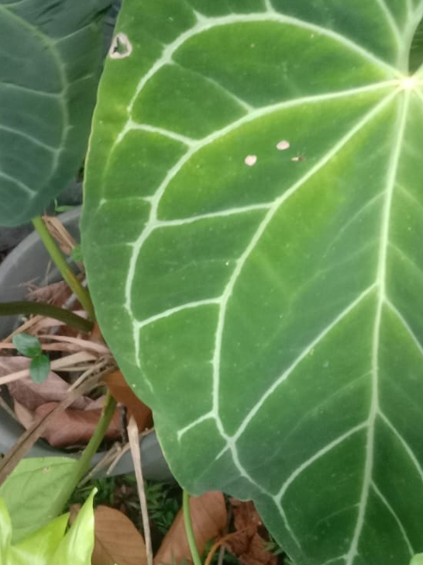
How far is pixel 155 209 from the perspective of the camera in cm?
60

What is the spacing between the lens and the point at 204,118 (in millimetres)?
579

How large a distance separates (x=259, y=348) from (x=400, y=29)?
258 millimetres

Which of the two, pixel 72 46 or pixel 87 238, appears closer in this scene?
pixel 87 238

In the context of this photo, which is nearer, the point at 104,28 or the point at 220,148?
the point at 220,148

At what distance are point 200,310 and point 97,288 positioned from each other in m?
0.08

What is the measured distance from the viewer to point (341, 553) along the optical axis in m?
0.71

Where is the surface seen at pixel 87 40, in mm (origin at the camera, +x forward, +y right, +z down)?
(806, -124, -242)

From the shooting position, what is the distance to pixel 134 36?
54 centimetres

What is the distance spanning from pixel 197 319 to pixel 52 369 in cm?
55

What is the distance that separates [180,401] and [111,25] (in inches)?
30.1

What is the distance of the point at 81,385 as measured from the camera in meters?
1.06

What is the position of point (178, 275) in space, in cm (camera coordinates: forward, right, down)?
(62, -3, -1)

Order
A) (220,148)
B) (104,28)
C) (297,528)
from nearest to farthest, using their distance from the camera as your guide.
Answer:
1. (220,148)
2. (297,528)
3. (104,28)

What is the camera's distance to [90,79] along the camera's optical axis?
837 mm

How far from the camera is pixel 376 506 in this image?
0.68 meters

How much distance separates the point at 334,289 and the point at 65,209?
30.4 inches

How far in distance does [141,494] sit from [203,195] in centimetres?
49

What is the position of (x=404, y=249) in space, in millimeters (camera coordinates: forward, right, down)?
(611, 144, -25)

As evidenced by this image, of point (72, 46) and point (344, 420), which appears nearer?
point (344, 420)

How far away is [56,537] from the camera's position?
0.70 meters

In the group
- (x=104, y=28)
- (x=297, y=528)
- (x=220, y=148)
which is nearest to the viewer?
(x=220, y=148)

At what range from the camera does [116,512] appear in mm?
1149
